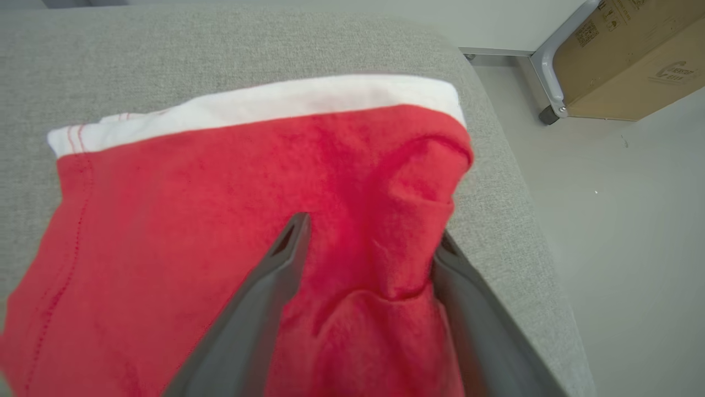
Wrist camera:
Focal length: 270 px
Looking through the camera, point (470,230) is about 15.7 cm away.
